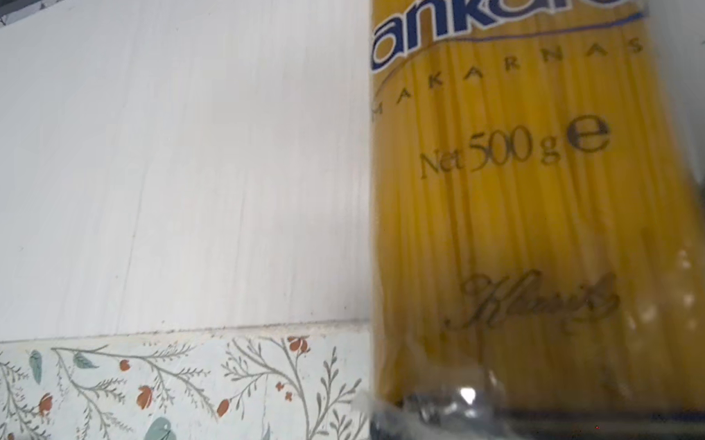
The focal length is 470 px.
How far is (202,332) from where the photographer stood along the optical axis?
0.171 m

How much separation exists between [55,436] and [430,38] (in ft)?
0.928

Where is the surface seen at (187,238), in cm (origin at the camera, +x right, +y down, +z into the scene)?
(-6.6, 0.7, 18.6)

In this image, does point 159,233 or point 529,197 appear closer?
point 529,197

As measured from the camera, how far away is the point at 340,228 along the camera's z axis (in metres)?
0.160

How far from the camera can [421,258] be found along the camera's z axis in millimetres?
117

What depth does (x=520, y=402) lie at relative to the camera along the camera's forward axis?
0.318 ft

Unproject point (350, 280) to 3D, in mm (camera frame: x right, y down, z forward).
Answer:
(-1, 19, 152)

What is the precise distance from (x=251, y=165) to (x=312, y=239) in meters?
0.043

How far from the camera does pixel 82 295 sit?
198 mm

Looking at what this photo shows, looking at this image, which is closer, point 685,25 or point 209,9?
point 685,25

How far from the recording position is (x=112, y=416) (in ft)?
0.825

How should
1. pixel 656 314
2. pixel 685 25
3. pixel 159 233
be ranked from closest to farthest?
pixel 656 314 < pixel 685 25 < pixel 159 233

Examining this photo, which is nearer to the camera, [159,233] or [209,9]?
[159,233]

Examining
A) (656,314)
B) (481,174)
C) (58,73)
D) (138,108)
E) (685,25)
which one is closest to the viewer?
(656,314)

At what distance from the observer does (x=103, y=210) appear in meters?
0.211

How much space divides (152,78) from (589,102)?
0.646ft

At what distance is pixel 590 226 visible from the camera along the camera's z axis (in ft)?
0.342

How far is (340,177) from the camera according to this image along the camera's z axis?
0.551 ft

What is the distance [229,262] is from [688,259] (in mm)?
139

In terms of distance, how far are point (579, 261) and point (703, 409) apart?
1.32 inches

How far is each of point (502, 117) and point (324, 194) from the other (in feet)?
0.229

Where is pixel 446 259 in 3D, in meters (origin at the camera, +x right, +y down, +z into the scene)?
(0.023, 0.009, 0.114)
